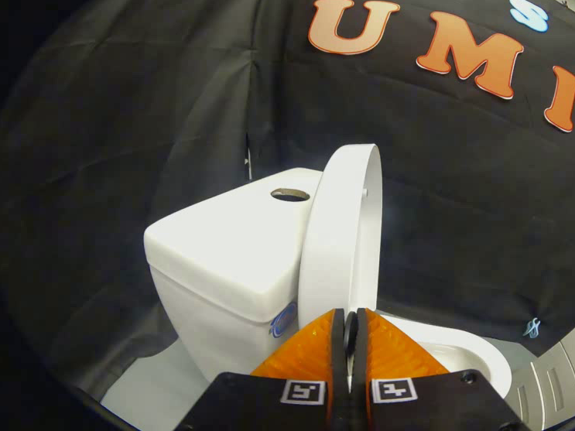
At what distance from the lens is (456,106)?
70.8 cm

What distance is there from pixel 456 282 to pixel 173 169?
133.0 centimetres

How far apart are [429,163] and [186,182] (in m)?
0.950

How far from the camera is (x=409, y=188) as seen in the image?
914 millimetres

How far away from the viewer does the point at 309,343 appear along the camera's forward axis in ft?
0.359

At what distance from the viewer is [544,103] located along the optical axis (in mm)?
500

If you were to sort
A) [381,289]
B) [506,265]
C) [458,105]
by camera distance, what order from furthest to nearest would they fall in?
[381,289] → [506,265] → [458,105]

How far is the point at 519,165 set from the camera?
0.661m

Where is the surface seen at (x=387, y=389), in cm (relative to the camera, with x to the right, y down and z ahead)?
(2.8, 6.9, 6.2)

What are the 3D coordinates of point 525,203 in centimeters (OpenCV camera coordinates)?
(95.5, -5.3, 69.3)

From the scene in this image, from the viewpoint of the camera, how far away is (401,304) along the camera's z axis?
1.125 metres

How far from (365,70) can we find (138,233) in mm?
1109

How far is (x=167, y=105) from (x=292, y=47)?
61.3 cm

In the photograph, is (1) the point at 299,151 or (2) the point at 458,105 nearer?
(2) the point at 458,105

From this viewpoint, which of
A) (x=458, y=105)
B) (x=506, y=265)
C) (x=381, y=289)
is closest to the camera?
(x=458, y=105)

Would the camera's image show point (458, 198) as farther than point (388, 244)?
No

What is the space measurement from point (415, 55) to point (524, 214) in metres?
0.889

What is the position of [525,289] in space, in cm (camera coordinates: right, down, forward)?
(113.9, 44.6, 78.4)

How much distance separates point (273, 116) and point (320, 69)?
0.321 m

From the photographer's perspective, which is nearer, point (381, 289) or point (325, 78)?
point (325, 78)

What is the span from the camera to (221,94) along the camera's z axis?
91.9 cm

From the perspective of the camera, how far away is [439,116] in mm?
757

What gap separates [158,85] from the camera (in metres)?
0.680
